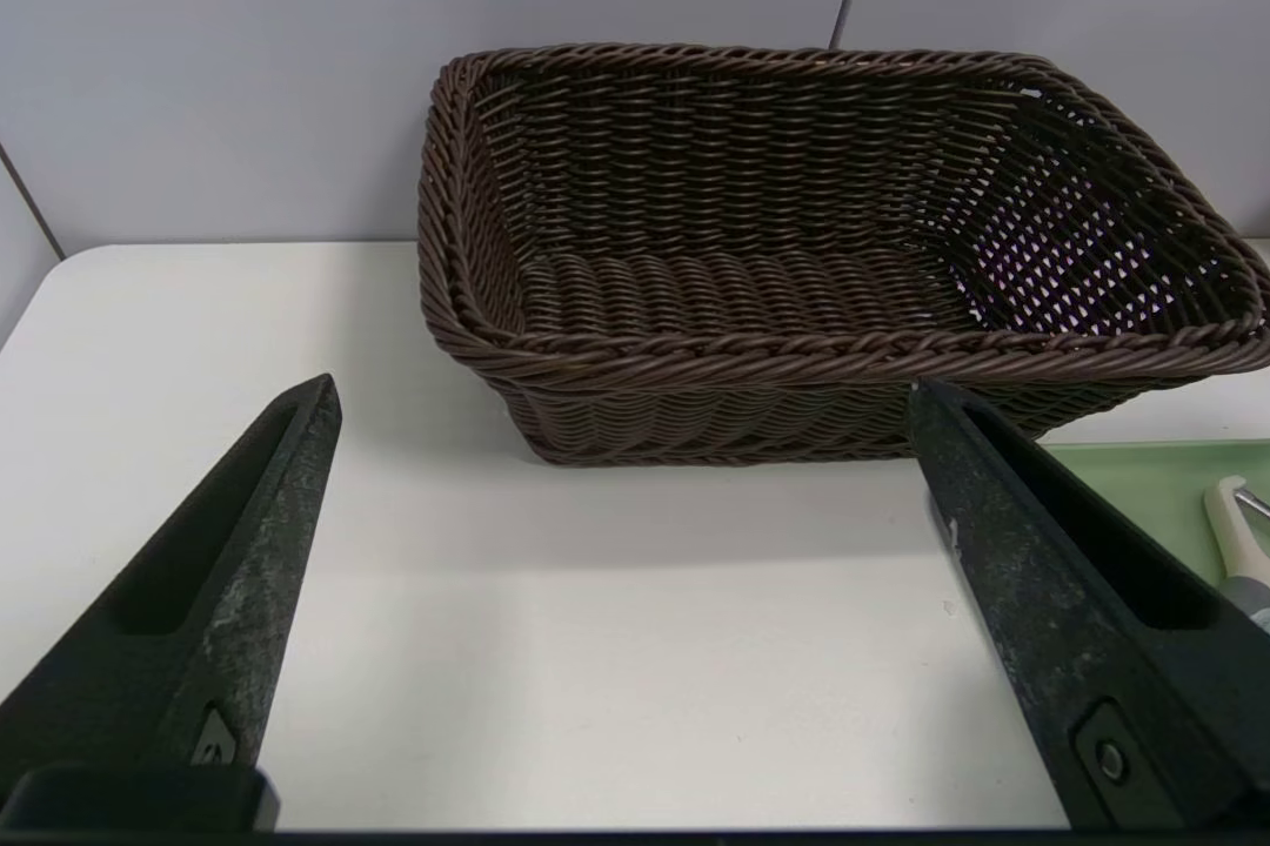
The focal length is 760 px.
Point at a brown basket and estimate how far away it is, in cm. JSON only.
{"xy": [843, 342], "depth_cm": 23.6}
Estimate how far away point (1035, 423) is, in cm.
29.9
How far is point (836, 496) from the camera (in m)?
0.320
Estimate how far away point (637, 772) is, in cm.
24.7
